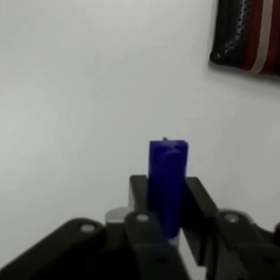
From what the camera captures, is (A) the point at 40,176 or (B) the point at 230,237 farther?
(A) the point at 40,176

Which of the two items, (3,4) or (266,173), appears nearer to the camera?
(3,4)

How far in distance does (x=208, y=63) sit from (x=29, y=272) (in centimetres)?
32.8

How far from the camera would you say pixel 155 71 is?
37.7 cm

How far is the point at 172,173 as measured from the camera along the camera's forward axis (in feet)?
0.511

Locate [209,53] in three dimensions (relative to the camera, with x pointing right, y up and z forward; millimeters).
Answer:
(67, 85, 394)

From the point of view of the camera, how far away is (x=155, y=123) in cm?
36.5

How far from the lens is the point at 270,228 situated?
0.369 meters

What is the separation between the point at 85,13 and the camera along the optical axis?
373 millimetres

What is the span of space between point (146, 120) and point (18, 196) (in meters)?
0.135

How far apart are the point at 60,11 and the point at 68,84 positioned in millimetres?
73

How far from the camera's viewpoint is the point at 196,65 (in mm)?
388

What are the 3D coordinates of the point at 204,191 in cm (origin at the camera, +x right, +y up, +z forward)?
(2.5, -2.0, 15.7)

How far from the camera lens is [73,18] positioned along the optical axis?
36.9cm

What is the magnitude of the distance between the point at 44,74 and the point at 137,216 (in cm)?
25.3

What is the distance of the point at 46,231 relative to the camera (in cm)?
31.9

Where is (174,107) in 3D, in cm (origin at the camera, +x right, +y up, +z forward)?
(3.2, 3.0, 37.3)

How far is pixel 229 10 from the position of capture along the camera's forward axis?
0.391 metres

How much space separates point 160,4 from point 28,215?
23.9 centimetres

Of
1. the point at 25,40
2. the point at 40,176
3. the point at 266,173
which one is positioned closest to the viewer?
the point at 40,176

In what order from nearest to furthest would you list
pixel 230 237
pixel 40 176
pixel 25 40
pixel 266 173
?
pixel 230 237 < pixel 40 176 < pixel 25 40 < pixel 266 173

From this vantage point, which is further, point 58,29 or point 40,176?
point 58,29
